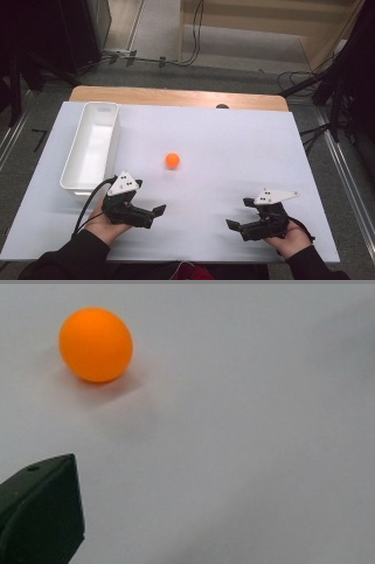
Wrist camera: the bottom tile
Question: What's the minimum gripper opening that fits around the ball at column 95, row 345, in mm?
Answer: roughly 38 mm

